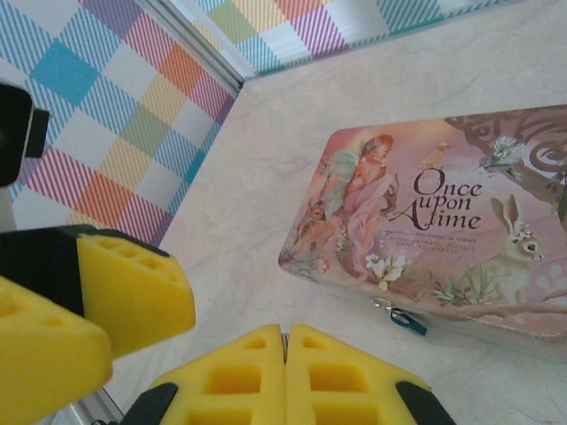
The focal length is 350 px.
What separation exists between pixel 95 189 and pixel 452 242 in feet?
2.201

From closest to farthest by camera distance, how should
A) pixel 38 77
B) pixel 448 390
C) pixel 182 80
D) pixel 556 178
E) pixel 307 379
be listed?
1. pixel 307 379
2. pixel 556 178
3. pixel 448 390
4. pixel 38 77
5. pixel 182 80

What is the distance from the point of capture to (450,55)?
470mm

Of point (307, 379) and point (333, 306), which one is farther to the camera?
point (333, 306)

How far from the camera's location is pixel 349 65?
60.7 centimetres

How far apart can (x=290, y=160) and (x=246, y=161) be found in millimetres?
117

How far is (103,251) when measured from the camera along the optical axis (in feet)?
0.469

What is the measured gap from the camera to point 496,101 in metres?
0.394

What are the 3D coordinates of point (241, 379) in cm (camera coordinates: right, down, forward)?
(-0.8, 3.5, 7.3)

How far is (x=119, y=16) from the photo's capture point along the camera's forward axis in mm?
705

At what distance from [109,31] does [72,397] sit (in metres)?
0.791

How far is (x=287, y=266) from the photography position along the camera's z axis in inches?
14.00

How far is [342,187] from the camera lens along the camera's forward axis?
0.361 meters

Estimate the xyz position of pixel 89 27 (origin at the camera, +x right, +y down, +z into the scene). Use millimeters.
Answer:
(-369, -363, 669)

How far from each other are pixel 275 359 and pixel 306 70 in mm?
693

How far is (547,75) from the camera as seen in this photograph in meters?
0.370

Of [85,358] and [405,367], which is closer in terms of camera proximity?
[85,358]
